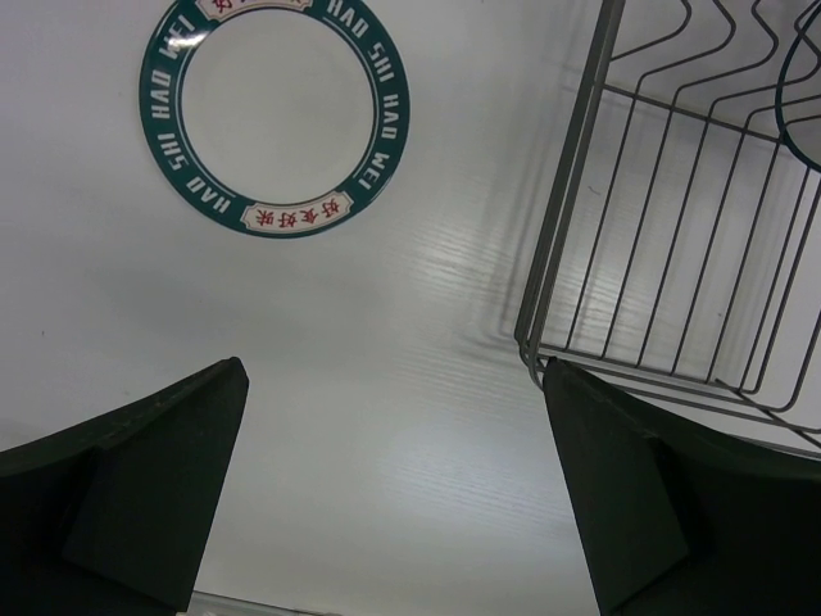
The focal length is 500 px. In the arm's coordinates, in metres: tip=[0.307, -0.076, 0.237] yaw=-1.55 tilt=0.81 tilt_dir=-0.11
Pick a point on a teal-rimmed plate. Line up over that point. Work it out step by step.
Teal-rimmed plate: at (275, 116)
Where the gripper would land: (364, 314)
Offset right in the picture ~ -0.060 m
Offset up in the picture ~ 0.140 m
Picture right, in the arm's axes = (cos(yaw), sin(yaw)) = (cos(-1.55), sin(-1.55)) = (0.021, -1.000)
Picture up, in the arm's axes = (-sin(yaw), cos(yaw)) = (1.000, 0.021)
Move = offset right * picture right + offset up * picture up = -0.060 * (0.021, -1.000) + 0.140 * (1.000, 0.021) = (0.139, 0.063) m
Target = tip + move = (0.307, -0.076) + (0.139, 0.063) = (0.446, -0.013) m
Length of the move = sqrt(0.139**2 + 0.063**2) = 0.153 m
Lined up to begin with (within 0.02 m)? 0.153 >= 0.02, so no
